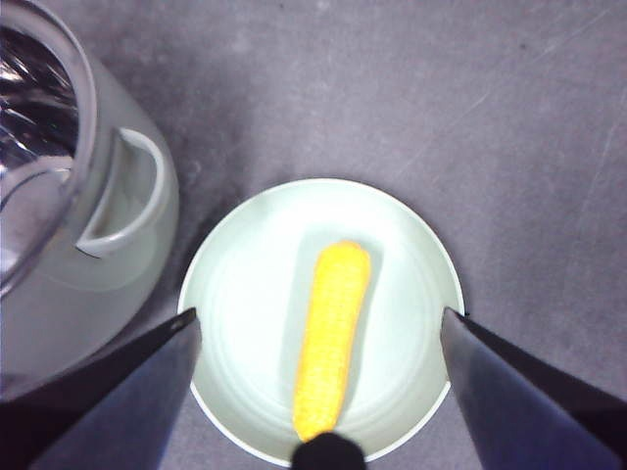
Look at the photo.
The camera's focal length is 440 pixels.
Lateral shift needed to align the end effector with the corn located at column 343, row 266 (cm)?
Right 1.6 centimetres

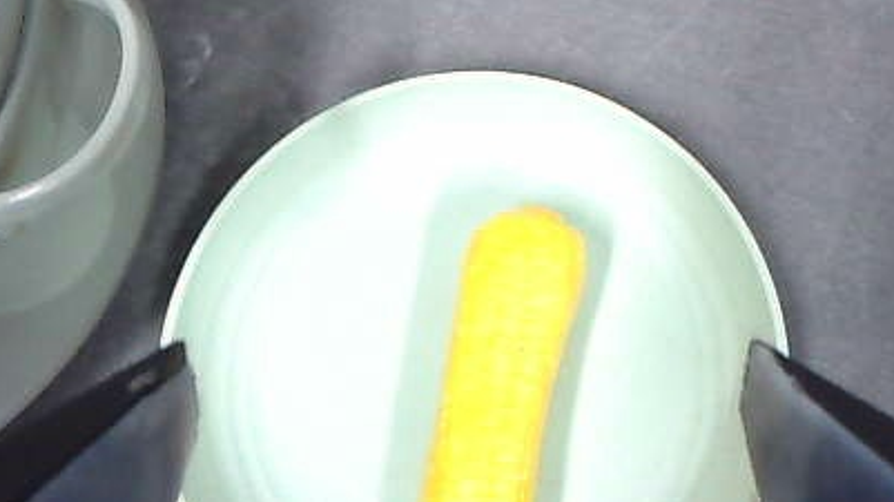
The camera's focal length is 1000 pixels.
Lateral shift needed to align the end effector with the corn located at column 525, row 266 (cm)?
Right 1.8 centimetres

